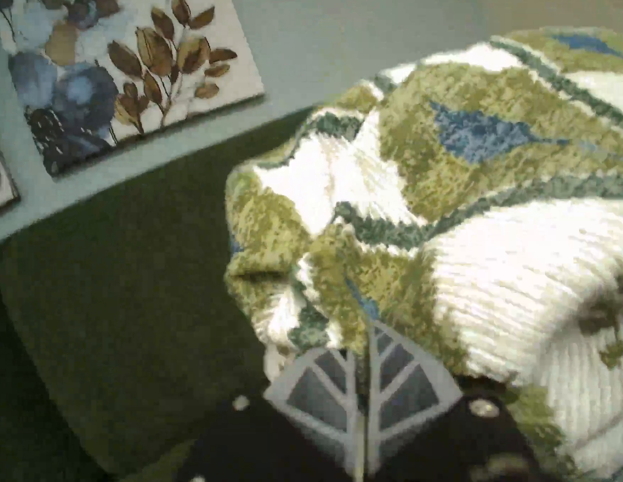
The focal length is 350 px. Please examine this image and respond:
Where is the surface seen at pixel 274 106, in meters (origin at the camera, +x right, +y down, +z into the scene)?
(-0.116, -0.411, 1.051)

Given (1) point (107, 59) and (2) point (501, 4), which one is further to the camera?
(2) point (501, 4)

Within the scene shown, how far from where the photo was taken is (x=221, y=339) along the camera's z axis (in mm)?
572

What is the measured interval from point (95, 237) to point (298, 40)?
2.786 feet

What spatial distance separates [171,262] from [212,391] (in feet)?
0.724

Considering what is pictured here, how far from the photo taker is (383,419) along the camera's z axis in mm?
76

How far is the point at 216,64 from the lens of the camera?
0.949 m

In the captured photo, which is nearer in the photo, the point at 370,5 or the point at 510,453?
the point at 510,453

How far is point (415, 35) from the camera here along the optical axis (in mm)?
1243

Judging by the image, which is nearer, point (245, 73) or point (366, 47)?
point (245, 73)

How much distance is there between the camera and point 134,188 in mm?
632

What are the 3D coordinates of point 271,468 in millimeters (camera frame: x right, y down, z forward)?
(-8, 42, 62)

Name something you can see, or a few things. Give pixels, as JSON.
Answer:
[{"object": "cushion", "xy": [524, 233]}]

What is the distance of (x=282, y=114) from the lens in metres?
1.064

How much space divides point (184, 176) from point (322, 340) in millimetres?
612

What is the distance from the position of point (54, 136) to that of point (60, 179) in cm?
10.6

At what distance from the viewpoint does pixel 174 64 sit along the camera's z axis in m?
0.905

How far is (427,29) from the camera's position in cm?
126.1
